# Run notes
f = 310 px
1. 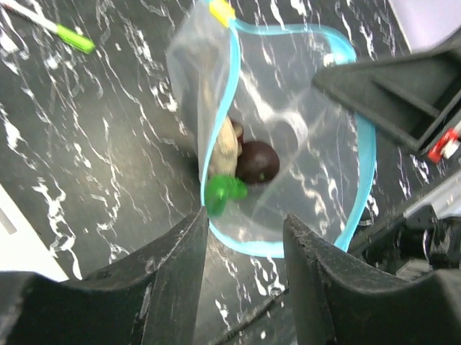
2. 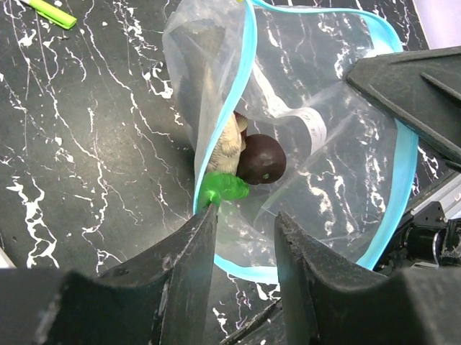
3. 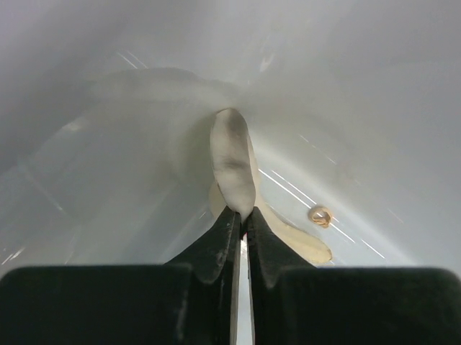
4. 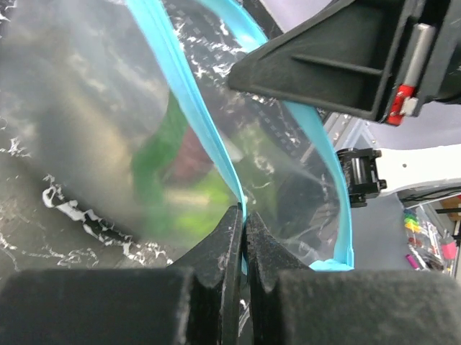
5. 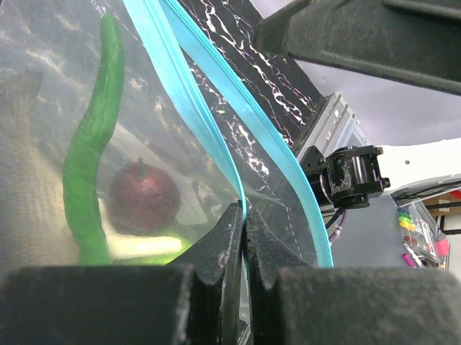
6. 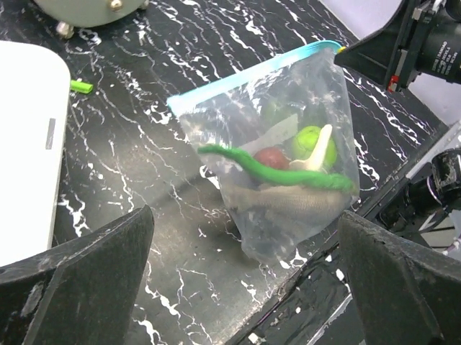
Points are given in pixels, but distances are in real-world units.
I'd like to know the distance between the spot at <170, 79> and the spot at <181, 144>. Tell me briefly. Straight line: 128 millimeters.
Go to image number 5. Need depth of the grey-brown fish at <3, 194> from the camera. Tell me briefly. The camera is 317 millimeters from the grey-brown fish at <3, 194>.
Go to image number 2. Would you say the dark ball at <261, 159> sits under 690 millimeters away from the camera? yes
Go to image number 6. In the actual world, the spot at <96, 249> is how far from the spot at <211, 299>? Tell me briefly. Somewhere around 346 millimeters.
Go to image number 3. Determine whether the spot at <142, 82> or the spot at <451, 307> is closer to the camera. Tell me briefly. That would be the spot at <451, 307>.
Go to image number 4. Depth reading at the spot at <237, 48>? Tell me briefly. Depth: 178 millimeters.
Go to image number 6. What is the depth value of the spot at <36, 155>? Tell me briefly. That's 300 millimeters.
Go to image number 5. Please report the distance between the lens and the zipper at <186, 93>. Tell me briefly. Roughly 135 millimeters from the viewpoint.
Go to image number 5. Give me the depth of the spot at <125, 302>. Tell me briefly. It's roughly 33 millimeters from the lens.
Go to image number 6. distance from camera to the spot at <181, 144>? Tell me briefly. The camera is 498 millimeters from the spot at <181, 144>.
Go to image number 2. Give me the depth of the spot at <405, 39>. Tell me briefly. 564 millimeters or so.
